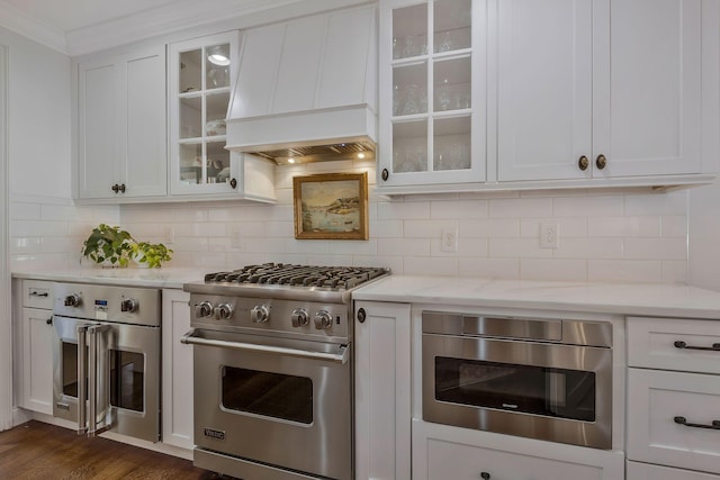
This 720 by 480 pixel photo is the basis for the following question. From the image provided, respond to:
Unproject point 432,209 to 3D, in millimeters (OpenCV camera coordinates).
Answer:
(408, -171, 2119)

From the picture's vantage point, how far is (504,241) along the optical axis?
1997 mm

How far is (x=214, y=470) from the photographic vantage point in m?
1.80

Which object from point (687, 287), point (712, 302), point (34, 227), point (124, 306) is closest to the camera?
point (712, 302)

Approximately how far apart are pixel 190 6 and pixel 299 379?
220 centimetres

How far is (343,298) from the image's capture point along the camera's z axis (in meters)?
1.55

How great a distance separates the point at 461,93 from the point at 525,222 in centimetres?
73

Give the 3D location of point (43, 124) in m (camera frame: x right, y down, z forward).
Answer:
(-2.09, -0.76, 2.48)

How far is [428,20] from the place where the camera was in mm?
1821

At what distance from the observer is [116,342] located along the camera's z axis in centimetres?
205

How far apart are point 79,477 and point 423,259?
208cm

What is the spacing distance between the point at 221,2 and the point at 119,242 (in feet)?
5.39

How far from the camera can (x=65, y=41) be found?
2.57m

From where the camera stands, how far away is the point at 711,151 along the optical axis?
57.2 inches

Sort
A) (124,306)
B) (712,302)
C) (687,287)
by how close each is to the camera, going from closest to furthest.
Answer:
(712,302)
(687,287)
(124,306)

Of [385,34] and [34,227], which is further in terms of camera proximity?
[34,227]

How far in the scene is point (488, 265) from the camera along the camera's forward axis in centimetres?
202

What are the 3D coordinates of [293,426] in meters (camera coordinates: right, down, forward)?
(-0.29, 0.82, 1.65)

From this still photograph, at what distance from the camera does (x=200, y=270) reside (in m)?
2.49

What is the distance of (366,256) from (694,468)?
1.61m

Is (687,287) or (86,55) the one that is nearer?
(687,287)

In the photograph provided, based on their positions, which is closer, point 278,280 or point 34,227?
point 278,280

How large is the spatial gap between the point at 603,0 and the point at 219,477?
2.79 meters
